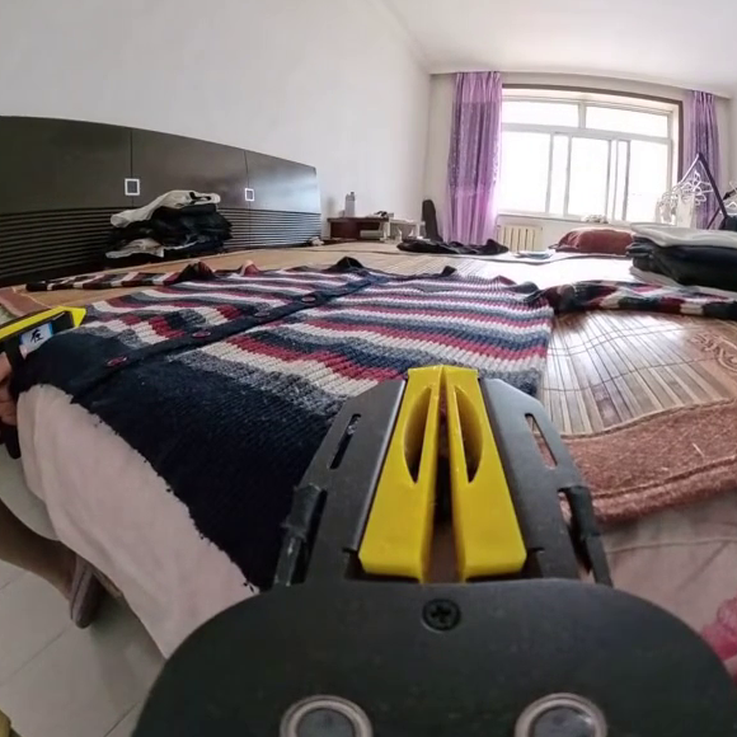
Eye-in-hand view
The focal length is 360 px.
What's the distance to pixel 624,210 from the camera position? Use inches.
126.3
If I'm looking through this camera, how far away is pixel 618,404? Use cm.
17.2
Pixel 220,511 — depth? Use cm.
14.9
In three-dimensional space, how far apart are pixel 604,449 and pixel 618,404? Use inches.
1.7
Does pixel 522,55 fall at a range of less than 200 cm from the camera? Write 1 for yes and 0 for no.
0
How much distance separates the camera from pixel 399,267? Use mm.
877
